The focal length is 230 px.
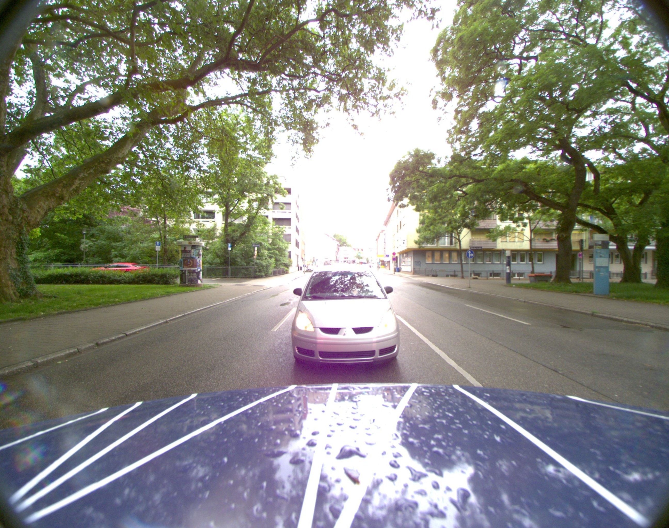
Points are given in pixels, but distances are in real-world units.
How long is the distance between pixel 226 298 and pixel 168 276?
8183 millimetres

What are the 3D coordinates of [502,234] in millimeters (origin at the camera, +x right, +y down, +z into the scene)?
(20301, -3874, 28610)

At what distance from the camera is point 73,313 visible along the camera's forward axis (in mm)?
7005

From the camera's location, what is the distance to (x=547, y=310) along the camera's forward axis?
8886 mm

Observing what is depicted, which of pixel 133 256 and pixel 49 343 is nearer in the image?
pixel 49 343

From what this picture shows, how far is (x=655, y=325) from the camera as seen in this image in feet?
21.1

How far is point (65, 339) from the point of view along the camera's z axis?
5.18 meters

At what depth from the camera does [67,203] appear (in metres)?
8.49

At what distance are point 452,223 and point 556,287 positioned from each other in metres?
11.0

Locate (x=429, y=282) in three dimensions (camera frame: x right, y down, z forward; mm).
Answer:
(8633, 1436, 21736)

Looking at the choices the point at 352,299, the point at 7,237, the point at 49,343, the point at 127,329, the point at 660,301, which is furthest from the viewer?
the point at 660,301

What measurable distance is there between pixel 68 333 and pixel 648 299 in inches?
733

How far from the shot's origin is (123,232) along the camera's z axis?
27.5 metres

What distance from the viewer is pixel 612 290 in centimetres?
1176

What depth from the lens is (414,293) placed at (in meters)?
13.5

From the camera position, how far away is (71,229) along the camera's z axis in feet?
86.8

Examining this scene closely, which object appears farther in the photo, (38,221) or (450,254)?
(450,254)

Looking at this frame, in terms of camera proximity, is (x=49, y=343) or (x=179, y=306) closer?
(x=49, y=343)

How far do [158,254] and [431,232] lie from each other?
30012 millimetres

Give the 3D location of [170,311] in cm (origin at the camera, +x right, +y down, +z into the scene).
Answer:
(-585, 159, 832)

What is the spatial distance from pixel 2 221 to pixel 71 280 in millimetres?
12275

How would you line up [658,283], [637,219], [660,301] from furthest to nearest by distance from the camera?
[658,283] > [637,219] > [660,301]

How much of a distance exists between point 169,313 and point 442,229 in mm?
24919
